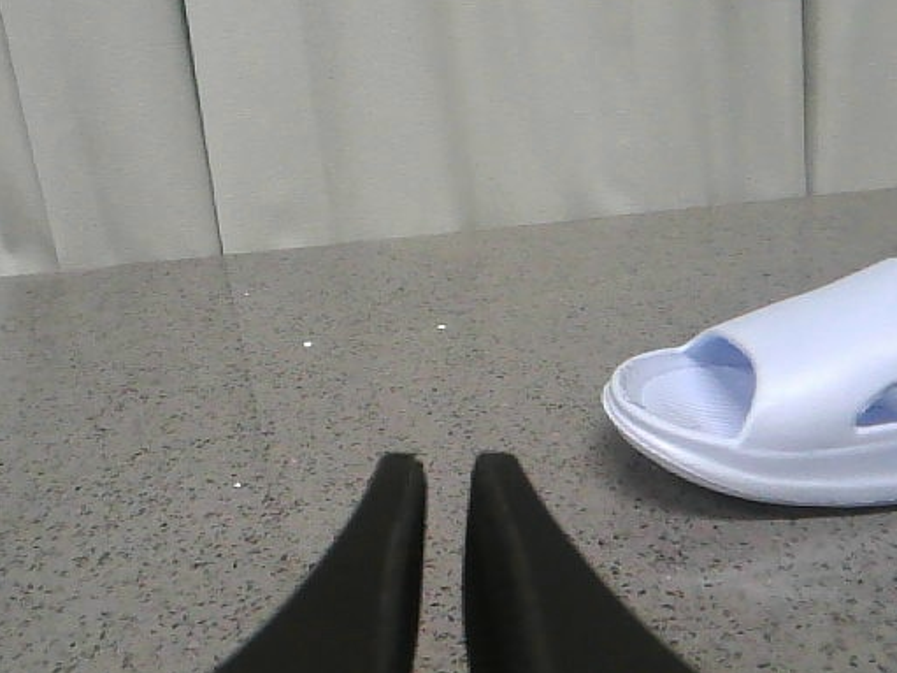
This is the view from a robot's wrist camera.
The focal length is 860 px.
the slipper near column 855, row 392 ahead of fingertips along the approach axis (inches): 6
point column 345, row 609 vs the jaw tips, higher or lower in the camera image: lower
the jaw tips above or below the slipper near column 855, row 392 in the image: below
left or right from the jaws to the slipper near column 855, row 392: right
